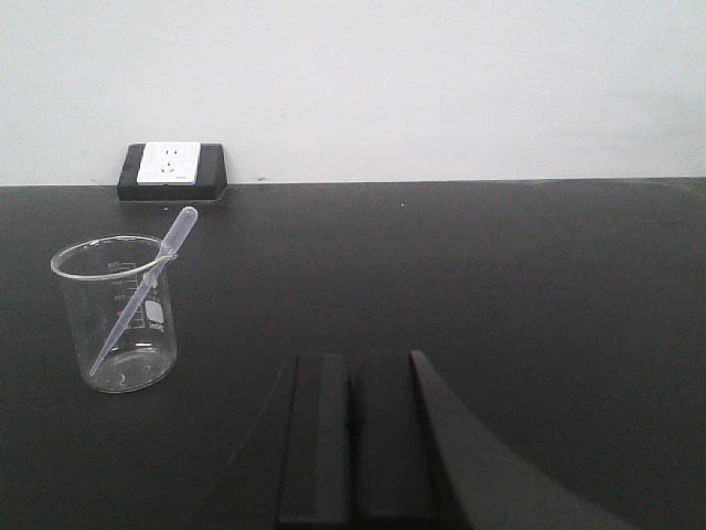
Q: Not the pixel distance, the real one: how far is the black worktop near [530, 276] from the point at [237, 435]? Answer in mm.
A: About 346 mm
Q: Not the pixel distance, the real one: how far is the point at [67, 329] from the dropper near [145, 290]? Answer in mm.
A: About 135 mm
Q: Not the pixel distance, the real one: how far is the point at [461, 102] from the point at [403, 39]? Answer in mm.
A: About 135 mm
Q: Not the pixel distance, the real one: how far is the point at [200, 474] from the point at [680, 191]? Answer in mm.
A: About 814 mm
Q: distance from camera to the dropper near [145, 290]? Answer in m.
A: About 0.378 m
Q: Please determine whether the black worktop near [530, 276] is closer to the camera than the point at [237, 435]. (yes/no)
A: No
